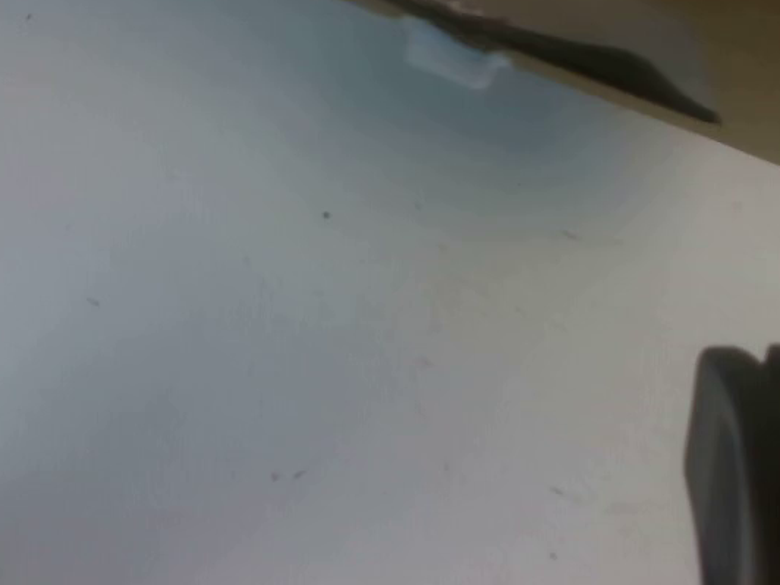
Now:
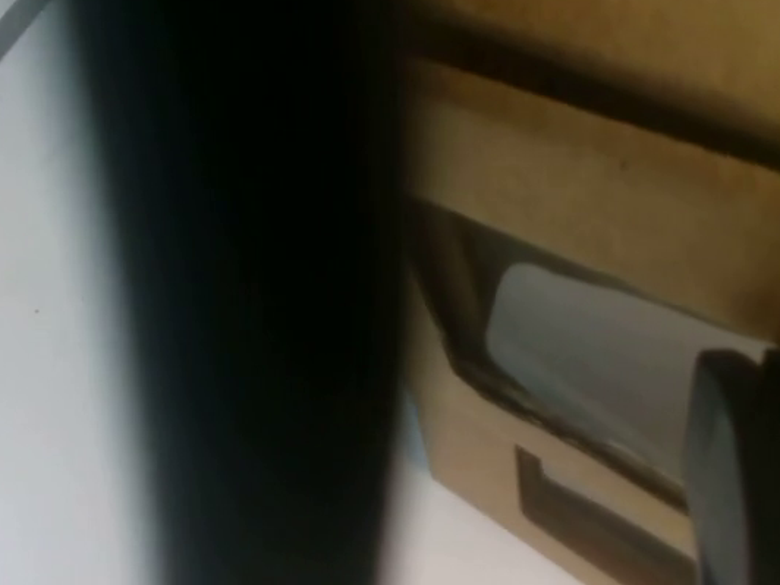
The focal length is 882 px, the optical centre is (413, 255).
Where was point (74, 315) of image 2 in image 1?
out of view
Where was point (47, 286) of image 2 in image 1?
out of view
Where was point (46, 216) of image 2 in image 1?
out of view
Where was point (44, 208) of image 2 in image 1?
out of view
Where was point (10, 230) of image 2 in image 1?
out of view
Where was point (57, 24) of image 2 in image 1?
out of view
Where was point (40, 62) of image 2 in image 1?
out of view
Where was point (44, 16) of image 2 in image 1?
out of view
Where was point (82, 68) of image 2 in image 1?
out of view
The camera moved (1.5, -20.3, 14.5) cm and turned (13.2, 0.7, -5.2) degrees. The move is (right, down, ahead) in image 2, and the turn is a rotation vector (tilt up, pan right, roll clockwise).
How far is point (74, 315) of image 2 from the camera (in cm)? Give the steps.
Same point in image 1: out of view, so can't triangulate
Estimated depth ≈ 49.7 cm
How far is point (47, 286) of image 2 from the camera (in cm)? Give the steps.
Same point in image 1: out of view, so can't triangulate
Estimated depth ≈ 51.3 cm
